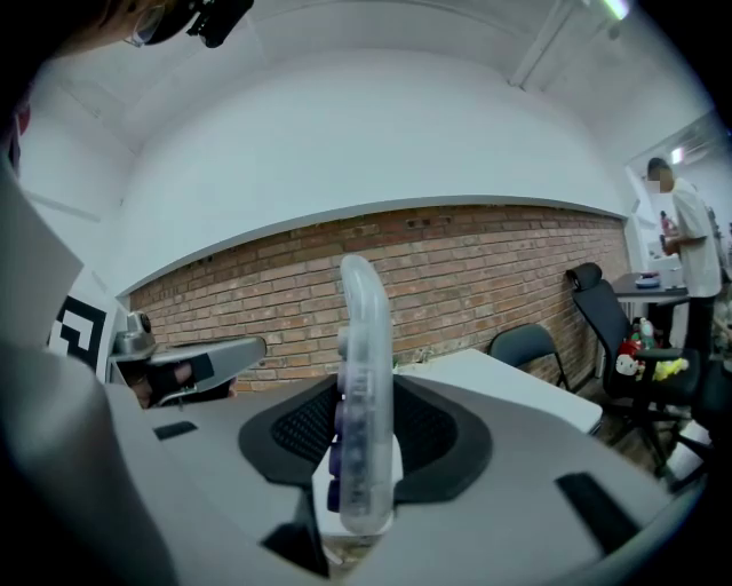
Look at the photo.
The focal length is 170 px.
Q1. Where along the depth axis is the spot at pixel (x=238, y=323), counting from the camera in m?
A1. approximately 0.721 meters

Q2. Is the spot at pixel (x=378, y=422) more distant from the camera than 0.14 meters? (yes/no)
A2. no

Q3. Which is closer to the camera if you compare the spot at pixel (x=221, y=222) and the spot at pixel (x=363, y=442)?
A3. the spot at pixel (x=363, y=442)

Q4. Looking at this photo, what's the depth of the spot at pixel (x=244, y=182) in m?
A4. approximately 0.580 meters

